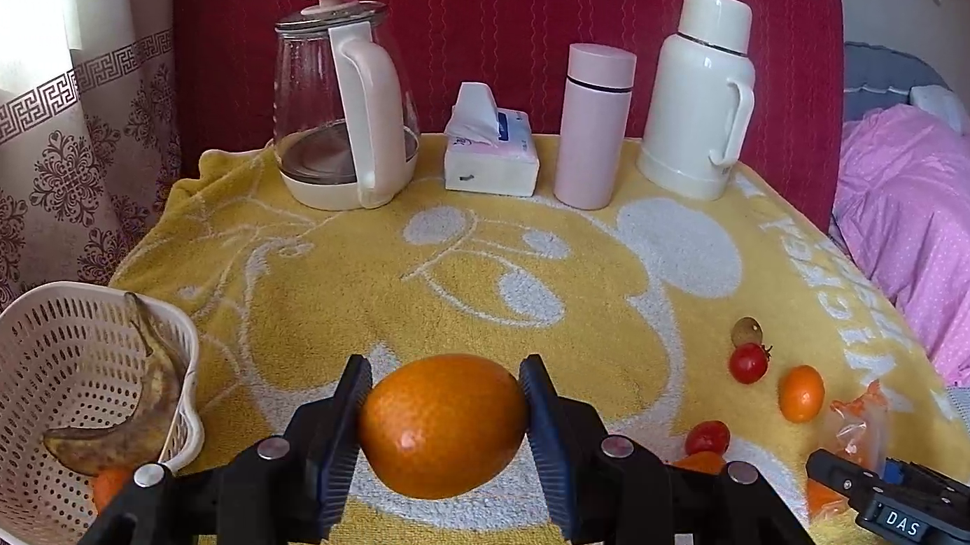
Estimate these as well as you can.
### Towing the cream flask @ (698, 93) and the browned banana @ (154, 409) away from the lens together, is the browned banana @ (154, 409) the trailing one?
yes

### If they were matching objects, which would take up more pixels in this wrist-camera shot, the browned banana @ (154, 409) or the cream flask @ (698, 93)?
the browned banana

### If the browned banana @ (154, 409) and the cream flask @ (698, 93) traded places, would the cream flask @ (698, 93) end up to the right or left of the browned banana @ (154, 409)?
left

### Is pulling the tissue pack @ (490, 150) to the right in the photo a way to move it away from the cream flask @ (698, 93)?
no

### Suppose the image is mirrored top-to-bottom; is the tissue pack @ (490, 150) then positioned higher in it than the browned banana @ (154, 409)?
no

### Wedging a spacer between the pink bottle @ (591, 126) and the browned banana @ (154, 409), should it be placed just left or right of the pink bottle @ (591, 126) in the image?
left

